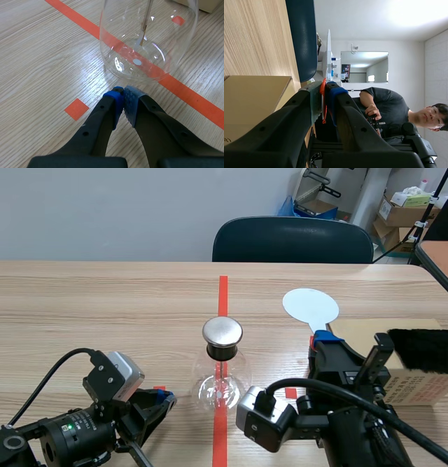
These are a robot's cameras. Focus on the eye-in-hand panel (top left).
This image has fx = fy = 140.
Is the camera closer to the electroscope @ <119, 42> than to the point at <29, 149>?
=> No.
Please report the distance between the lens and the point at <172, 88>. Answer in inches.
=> 6.4 in.
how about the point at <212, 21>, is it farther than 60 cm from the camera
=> No.
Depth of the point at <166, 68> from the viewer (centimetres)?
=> 17.9 cm.
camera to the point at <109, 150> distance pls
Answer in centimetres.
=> 13.2 cm.
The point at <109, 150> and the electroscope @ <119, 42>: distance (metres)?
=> 0.143 m.
